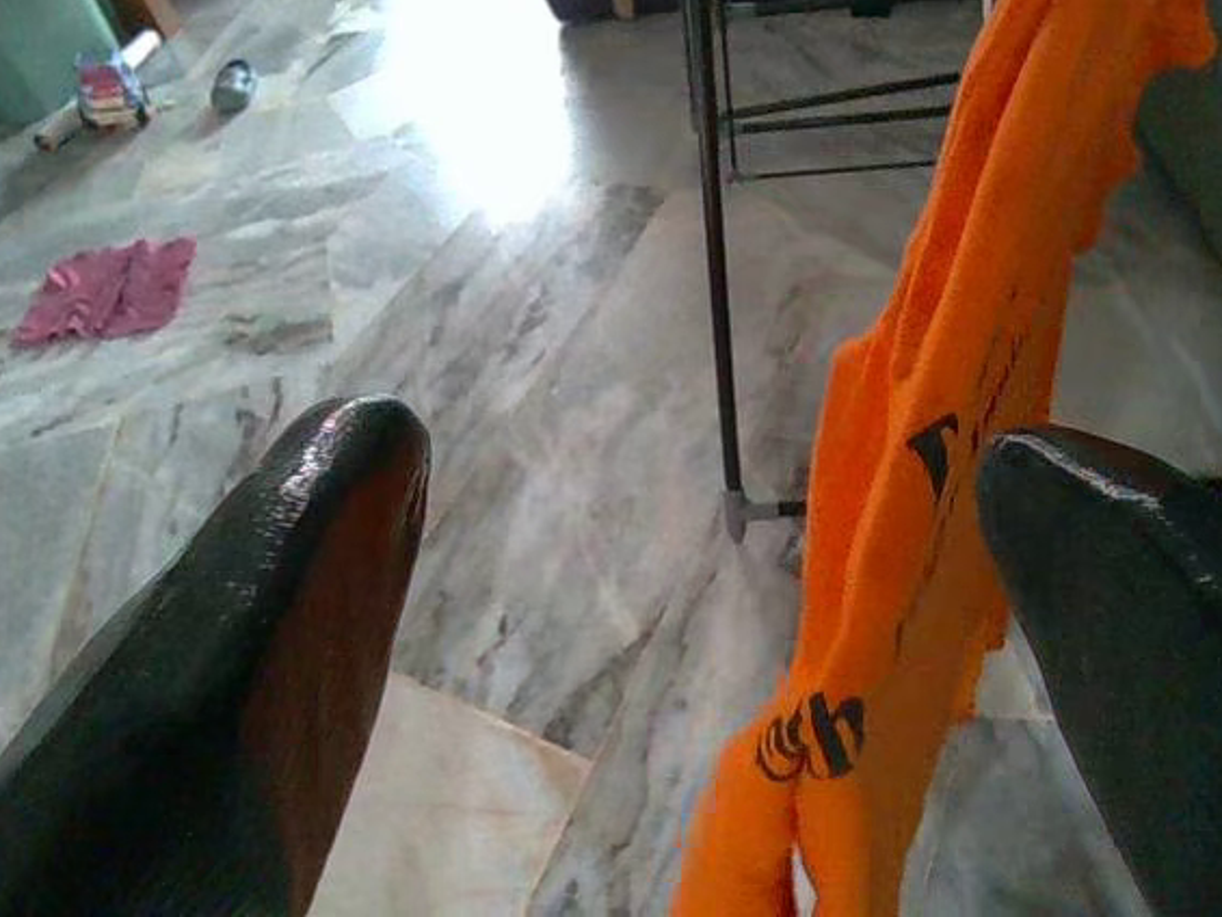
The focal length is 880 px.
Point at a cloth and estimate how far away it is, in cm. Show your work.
Position in the image: (115, 290)
Edge pixels: (29, 308), (184, 277)
Size in the image = sqrt((184 - 29)^2 + (308 - 277)^2) = 158 px
True size ≈ 23.5 cm
Depth = focal length * true size / size in the image = 880 * 23.5 / 158 = 130.9 cm
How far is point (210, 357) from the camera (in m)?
1.18
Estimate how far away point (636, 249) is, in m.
1.21
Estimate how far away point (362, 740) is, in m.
0.08
